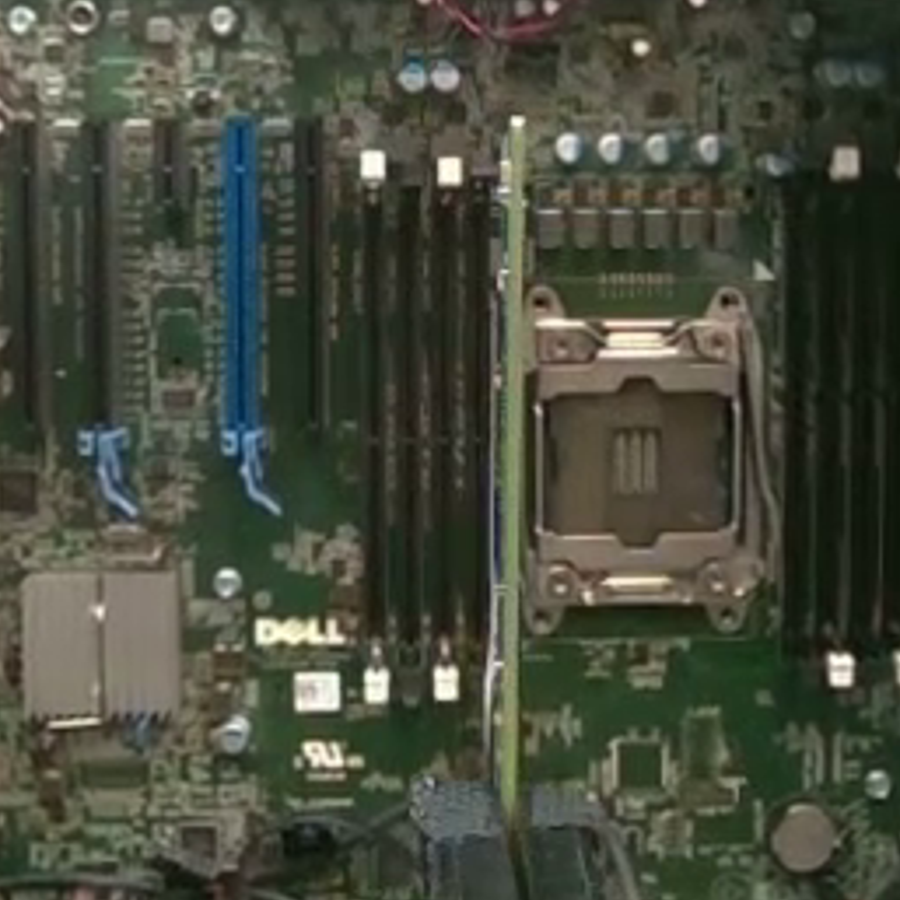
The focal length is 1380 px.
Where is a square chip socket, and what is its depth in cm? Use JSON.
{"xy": [642, 404], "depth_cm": 41.3}
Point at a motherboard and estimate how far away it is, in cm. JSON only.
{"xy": [183, 225], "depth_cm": 41.0}
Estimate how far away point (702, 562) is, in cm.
41.3
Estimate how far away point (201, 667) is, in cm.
41.4
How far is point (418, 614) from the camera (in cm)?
41.1
